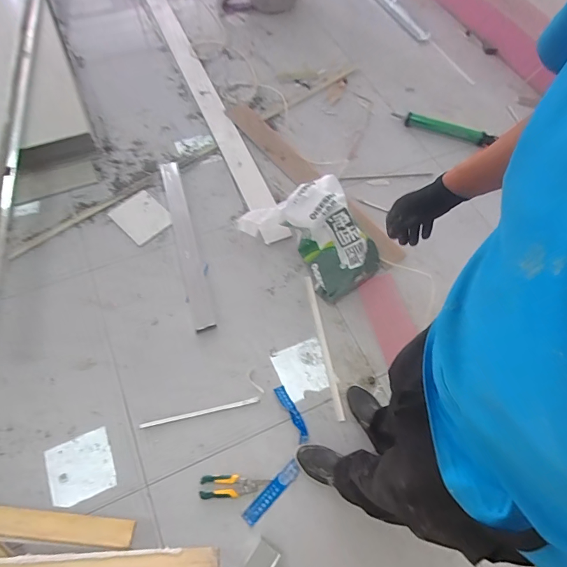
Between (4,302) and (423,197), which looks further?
(4,302)

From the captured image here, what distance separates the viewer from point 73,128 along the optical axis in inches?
45.63

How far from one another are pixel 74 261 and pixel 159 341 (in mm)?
349

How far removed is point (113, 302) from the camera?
45.45 inches

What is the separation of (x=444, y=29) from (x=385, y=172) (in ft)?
2.275

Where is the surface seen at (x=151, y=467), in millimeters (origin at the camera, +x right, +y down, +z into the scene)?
(-342, 477, 998)

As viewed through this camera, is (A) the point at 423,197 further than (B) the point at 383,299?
No

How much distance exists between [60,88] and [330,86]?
907 mm

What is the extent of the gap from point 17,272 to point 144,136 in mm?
570

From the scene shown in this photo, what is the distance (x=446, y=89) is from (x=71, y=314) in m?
1.570

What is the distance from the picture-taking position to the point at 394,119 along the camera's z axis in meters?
1.459

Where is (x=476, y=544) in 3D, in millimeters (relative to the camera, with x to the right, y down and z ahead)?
(222, 300, 443)

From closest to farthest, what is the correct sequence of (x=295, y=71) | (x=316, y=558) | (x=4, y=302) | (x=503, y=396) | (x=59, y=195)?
(x=503, y=396) < (x=316, y=558) < (x=4, y=302) < (x=59, y=195) < (x=295, y=71)

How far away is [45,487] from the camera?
950 mm

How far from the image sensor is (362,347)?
1.197m

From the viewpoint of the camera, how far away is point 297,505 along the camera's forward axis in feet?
3.278

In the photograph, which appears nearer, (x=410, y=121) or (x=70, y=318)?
(x=70, y=318)

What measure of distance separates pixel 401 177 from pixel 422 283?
1.363 ft

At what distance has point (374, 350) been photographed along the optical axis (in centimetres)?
119.1

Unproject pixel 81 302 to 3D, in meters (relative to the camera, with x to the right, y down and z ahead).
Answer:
(-0.592, 0.057, 1.130)

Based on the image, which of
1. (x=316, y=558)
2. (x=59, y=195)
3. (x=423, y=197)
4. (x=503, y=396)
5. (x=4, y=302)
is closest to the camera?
(x=503, y=396)

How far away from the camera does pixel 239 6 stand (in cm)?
122.9

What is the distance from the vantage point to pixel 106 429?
3.380 ft
